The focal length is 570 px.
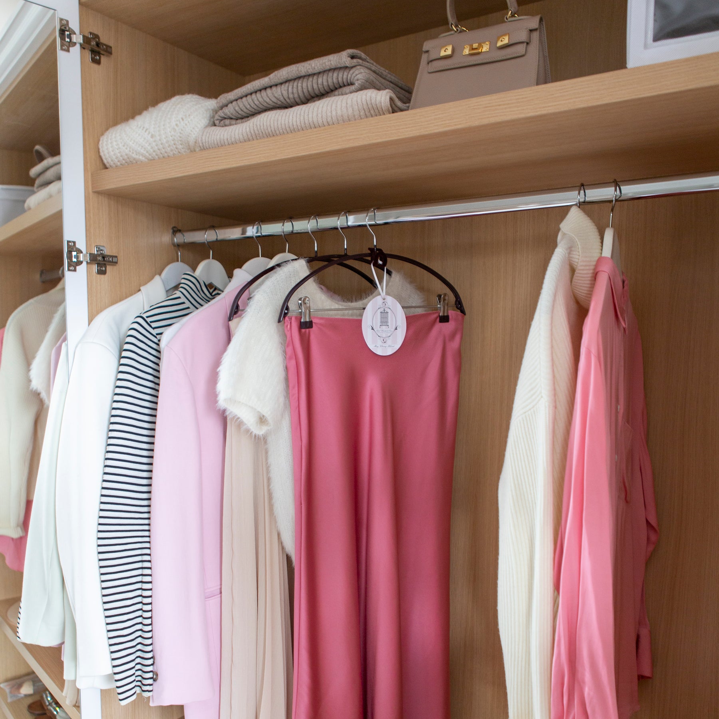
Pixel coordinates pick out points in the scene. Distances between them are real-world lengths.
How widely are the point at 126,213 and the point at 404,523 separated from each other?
0.83 meters

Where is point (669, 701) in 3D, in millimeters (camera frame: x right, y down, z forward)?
(540, 596, 1000)

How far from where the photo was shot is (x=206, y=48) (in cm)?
131

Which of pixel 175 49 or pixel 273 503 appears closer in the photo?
pixel 273 503

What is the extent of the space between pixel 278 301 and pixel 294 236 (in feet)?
1.44

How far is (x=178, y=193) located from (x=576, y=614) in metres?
0.99

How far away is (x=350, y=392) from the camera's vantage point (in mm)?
972

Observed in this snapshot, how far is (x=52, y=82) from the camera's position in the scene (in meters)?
1.07

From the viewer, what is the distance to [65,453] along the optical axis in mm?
1008

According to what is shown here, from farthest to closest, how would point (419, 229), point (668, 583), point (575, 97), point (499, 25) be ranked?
point (419, 229)
point (668, 583)
point (499, 25)
point (575, 97)

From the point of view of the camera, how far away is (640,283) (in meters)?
1.02

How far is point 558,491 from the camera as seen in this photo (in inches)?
29.2

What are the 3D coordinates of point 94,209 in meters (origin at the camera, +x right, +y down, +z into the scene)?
(-0.52, -0.30, 1.13)

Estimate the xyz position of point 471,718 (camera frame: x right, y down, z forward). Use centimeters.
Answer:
(23, 75, 120)

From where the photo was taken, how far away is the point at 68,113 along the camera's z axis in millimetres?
1087

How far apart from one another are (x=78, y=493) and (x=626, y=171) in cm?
106

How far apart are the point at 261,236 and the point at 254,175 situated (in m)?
0.16

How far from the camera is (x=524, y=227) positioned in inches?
44.3

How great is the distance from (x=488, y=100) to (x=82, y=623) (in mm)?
1032

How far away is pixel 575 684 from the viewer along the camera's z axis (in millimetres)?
659

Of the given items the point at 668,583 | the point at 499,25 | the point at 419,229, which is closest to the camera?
the point at 499,25

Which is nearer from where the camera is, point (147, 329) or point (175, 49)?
point (147, 329)

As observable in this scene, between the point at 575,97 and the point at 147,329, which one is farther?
the point at 147,329
